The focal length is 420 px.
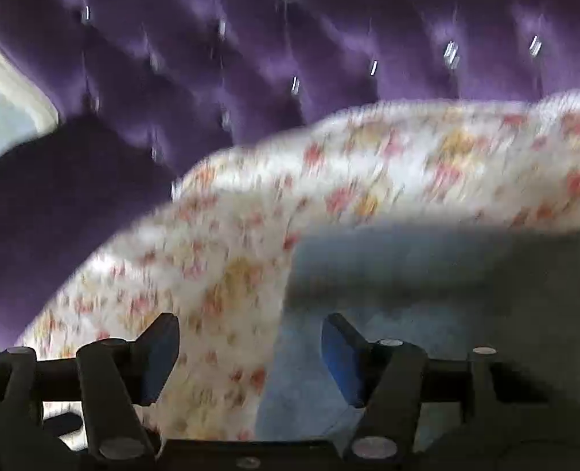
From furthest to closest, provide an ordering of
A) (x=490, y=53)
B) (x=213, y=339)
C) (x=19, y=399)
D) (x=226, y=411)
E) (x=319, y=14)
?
(x=319, y=14), (x=490, y=53), (x=213, y=339), (x=226, y=411), (x=19, y=399)

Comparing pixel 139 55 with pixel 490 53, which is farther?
pixel 139 55

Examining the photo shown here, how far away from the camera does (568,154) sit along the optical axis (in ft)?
0.873

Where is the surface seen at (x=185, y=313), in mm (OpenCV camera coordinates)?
(-85, 64, 342)

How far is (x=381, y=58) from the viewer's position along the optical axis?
0.410m

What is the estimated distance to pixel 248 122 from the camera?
0.521 meters

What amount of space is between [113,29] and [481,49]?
16.52 inches

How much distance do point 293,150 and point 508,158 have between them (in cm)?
20.6

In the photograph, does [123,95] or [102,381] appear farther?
[123,95]

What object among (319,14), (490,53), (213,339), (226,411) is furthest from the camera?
(319,14)

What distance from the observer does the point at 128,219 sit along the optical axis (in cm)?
52.2

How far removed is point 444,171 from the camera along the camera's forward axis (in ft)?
1.046

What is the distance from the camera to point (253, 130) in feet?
1.717

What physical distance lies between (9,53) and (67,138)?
0.505 feet

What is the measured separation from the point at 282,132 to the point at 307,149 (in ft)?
0.388

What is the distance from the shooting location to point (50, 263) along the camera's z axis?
46.4cm

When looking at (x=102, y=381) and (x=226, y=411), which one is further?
(x=226, y=411)

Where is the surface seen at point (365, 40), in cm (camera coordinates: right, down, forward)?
(8.1, -19.9, 40.6)

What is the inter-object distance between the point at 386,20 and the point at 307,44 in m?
0.092

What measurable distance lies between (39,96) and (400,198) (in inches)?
19.06

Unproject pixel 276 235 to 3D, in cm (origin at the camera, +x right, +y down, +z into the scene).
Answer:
(-1.2, 0.0, 36.8)

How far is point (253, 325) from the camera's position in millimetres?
299

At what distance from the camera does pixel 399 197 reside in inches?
13.04
